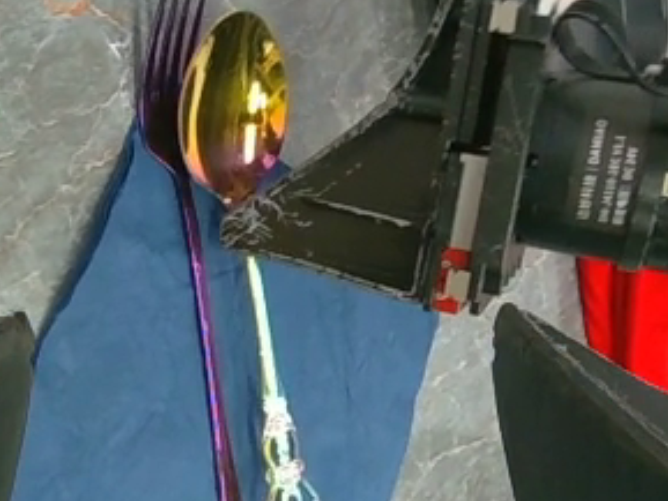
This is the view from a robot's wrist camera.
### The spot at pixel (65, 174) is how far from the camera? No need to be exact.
29 cm from the camera.

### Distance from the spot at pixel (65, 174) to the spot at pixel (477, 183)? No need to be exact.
It's about 13 cm.

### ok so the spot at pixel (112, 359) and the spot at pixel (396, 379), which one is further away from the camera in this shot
The spot at pixel (396, 379) is further away.

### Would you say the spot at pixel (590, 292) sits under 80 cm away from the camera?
Yes

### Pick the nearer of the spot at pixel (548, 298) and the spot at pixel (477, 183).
The spot at pixel (477, 183) is nearer the lens.

